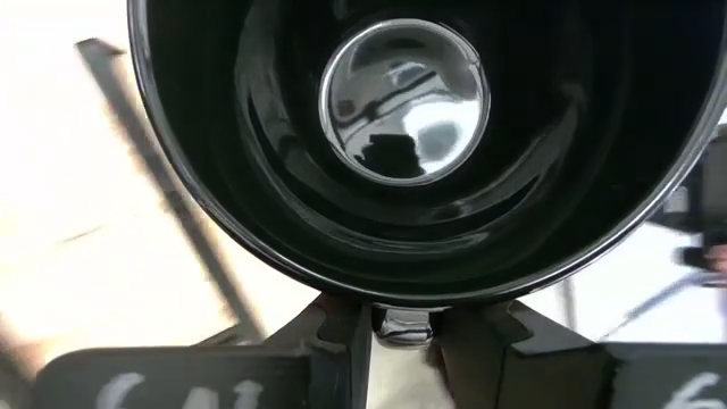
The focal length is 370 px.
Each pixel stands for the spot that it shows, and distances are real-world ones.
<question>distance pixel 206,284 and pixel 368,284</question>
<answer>Pixel 368,284 lies at a distance from pixel 206,284 of about 32.3 centimeters.</answer>
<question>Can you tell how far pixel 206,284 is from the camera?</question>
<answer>The distance from the camera to pixel 206,284 comes out to 35.5 centimeters.</answer>
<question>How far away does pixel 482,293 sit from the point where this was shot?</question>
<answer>The depth at pixel 482,293 is 7.2 centimeters.</answer>
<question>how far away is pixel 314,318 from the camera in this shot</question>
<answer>Looking through the camera, pixel 314,318 is about 6.8 centimeters away.</answer>
